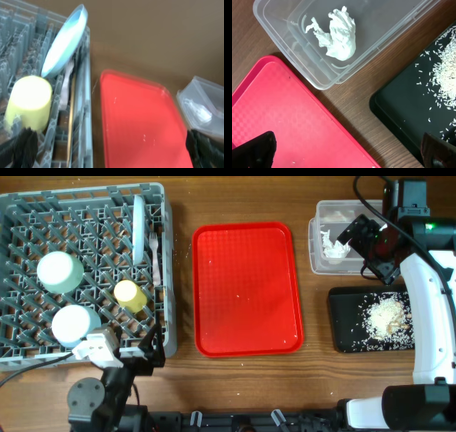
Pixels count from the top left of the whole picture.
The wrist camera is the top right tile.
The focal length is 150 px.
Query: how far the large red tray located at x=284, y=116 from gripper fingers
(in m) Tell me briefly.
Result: The gap is 0.321 m.
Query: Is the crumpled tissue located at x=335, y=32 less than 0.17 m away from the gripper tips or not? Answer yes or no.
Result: no
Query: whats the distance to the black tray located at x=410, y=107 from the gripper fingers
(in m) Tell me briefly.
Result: About 0.248 m.
